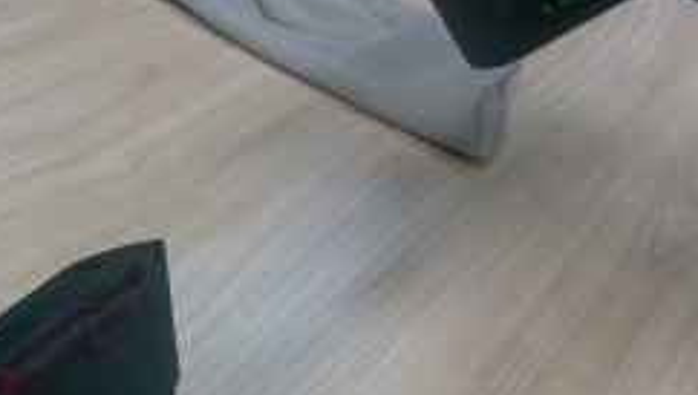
Q1. Camera-to-surface at (690, 341) range? Reply in plain English.
A1. 22.3 centimetres, roughly.

Q2. At what distance from the camera does the surface at (10, 7) appear? Reply in plain English.
A2. The camera is 31.6 centimetres from the surface at (10, 7).

Q3. which one is more distant the surface at (139, 353) or the surface at (460, 90)
Reply in plain English.
A3. The surface at (460, 90) is further away.

Q4. Depth estimate for the surface at (62, 315), please. Reply in plain English.
A4. About 6.9 centimetres.

Q5. Let me know whether the surface at (148, 131) is farther from the camera than 40 centimetres.
A5. no

Q6. how far away is the surface at (618, 165) from the camera in this shot
Reply in plain English.
A6. 28.6 centimetres.

